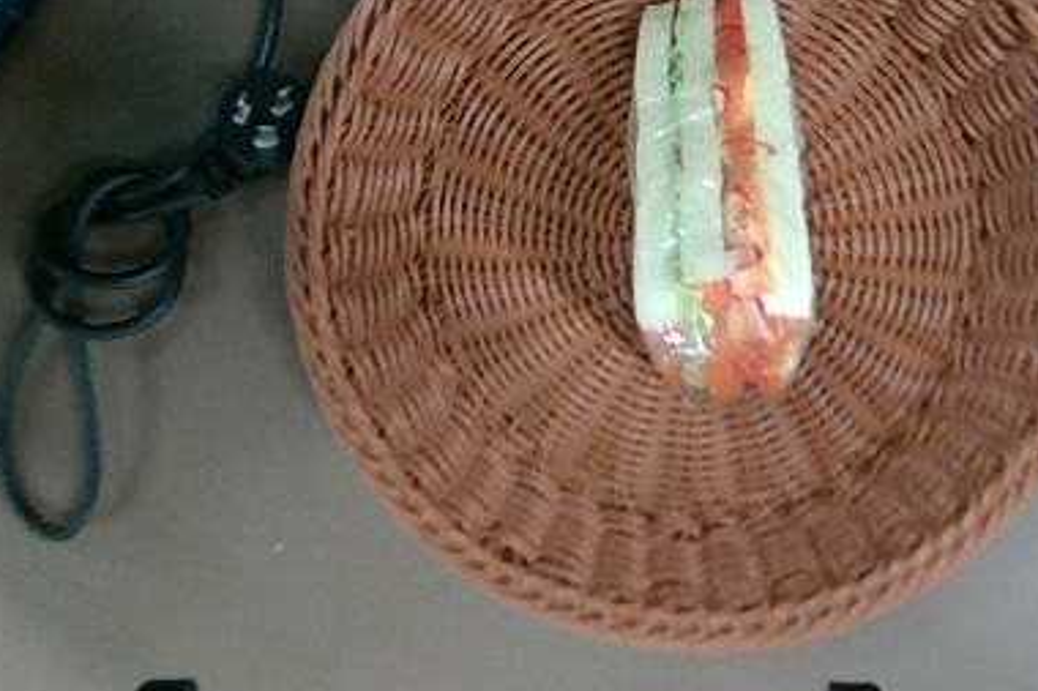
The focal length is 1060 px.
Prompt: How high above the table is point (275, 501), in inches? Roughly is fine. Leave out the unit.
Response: 0

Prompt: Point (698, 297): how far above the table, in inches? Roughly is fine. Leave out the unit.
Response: 5

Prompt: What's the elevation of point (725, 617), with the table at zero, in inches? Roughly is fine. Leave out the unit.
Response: 2

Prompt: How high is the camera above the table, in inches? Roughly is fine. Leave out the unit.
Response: 17

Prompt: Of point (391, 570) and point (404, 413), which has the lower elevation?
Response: point (391, 570)

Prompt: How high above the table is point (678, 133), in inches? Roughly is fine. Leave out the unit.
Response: 3

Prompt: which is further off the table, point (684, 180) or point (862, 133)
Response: point (684, 180)

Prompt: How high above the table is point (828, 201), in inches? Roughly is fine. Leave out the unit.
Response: 1

